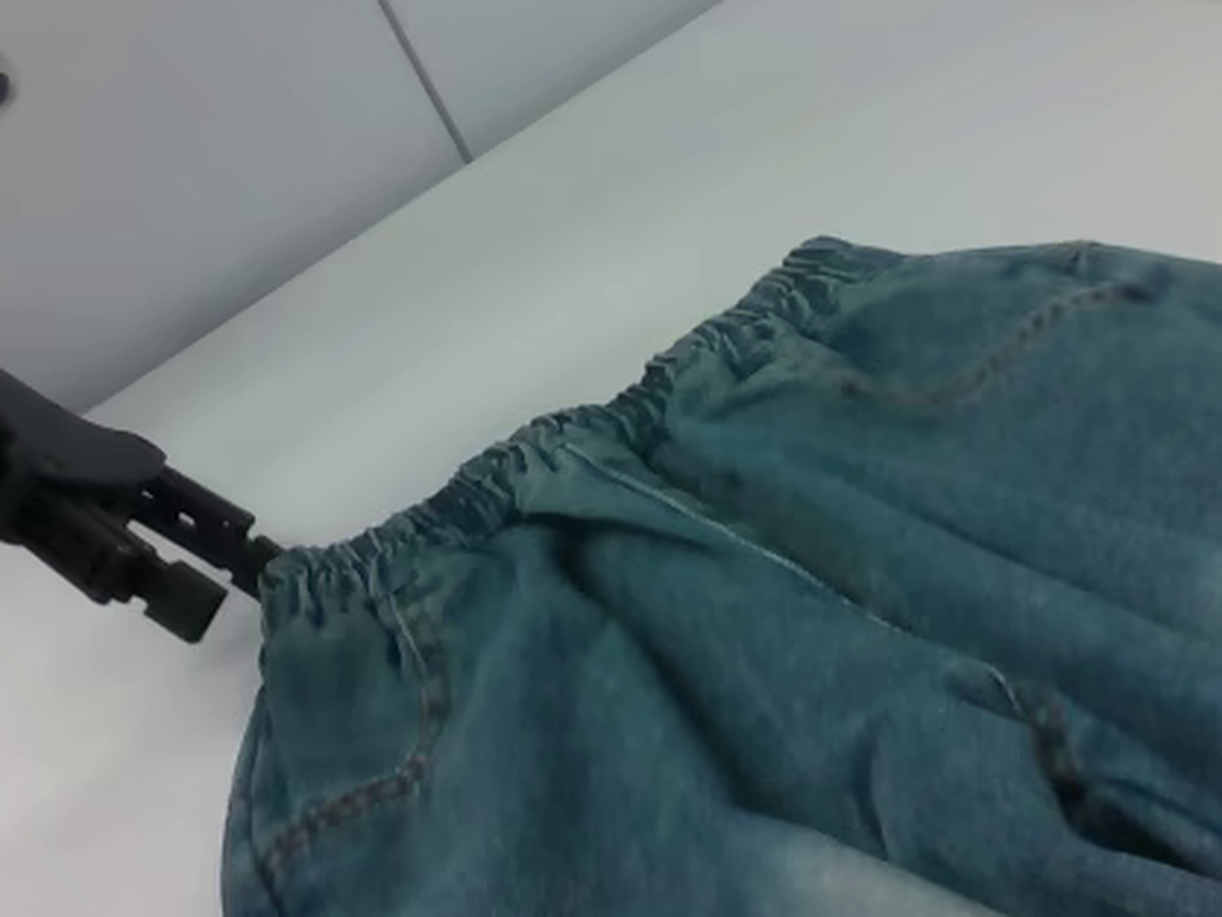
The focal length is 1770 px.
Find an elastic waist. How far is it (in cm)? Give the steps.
Location: (347, 575)
Endpoints: (268, 620), (885, 253)
Size in pixels = sqrt((885 - 268)^2 + (620 - 253)^2) = 718 px
Actual size: about 24.0 cm
Depth = focal length * actual size / size in pixels = 1770 * 24.0 / 718 = 59.2 cm
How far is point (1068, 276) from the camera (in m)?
0.541
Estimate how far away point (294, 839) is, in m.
0.481
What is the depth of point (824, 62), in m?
0.792
